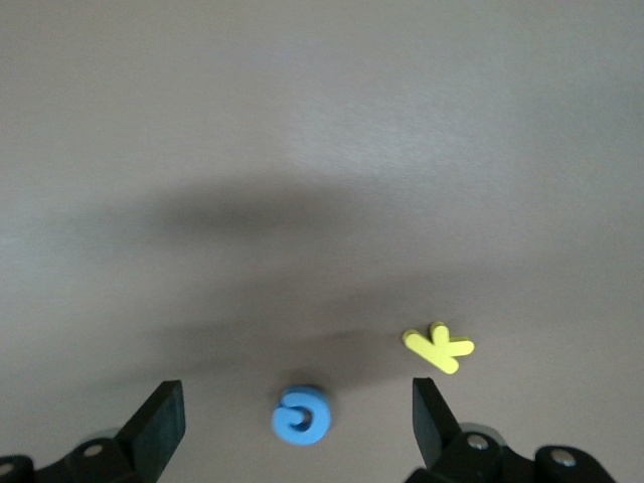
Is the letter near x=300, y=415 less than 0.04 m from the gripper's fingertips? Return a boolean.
false
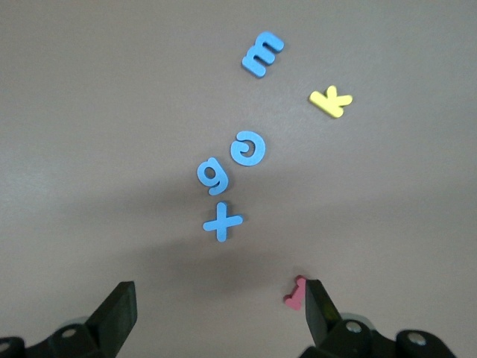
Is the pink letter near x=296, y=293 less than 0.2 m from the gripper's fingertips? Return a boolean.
true
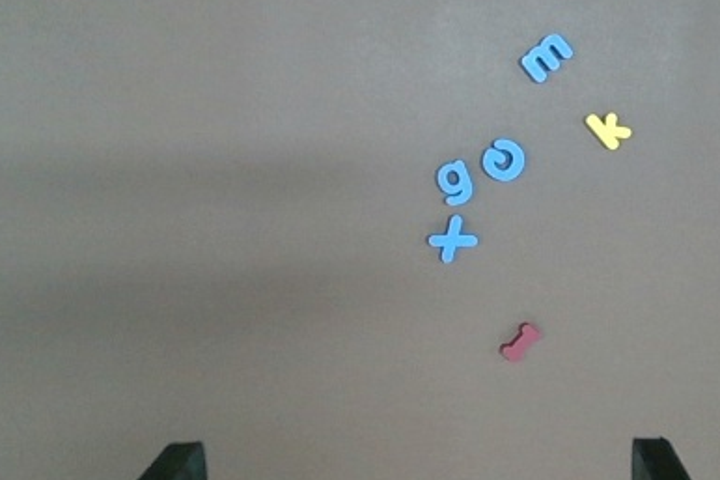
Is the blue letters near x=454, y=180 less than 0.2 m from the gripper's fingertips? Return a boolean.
false
